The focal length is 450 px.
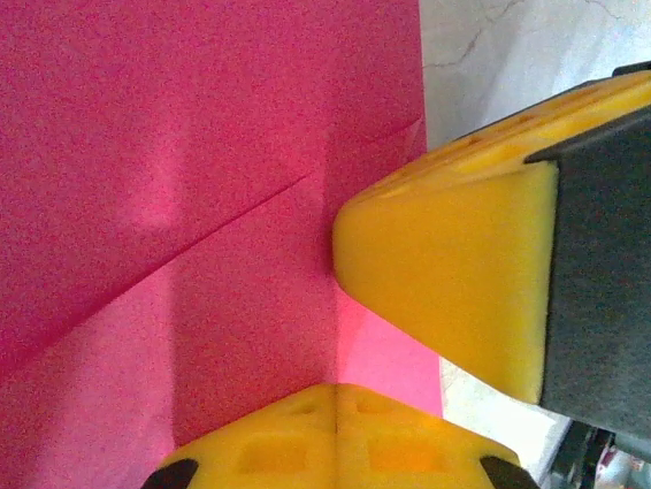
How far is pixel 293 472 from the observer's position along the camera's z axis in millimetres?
63

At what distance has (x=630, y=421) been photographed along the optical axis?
6.2cm

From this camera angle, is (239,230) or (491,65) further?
(491,65)

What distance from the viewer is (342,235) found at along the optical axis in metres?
0.080

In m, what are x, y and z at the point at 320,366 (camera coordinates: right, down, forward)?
(-0.001, 0.024, 0.090)

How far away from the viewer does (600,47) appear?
0.177 metres

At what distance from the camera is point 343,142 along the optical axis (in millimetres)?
82

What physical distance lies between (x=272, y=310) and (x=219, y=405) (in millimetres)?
17

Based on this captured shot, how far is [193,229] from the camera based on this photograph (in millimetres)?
64

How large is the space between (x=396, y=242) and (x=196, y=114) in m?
0.035

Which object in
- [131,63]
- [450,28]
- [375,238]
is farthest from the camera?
[450,28]

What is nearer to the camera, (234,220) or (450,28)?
(234,220)

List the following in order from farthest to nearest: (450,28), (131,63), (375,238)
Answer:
(450,28)
(375,238)
(131,63)

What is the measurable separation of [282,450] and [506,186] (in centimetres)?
5.2

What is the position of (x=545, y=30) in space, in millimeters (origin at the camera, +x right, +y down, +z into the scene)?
(68, -66, 136)

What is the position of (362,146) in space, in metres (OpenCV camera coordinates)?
(0.007, -0.019, 0.087)

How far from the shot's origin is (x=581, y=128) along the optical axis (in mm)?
66

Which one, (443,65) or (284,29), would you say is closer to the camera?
(284,29)

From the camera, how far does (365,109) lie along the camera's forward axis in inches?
3.33

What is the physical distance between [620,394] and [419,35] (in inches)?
2.91

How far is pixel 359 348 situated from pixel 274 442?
0.107 ft

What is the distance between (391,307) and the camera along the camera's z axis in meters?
0.075
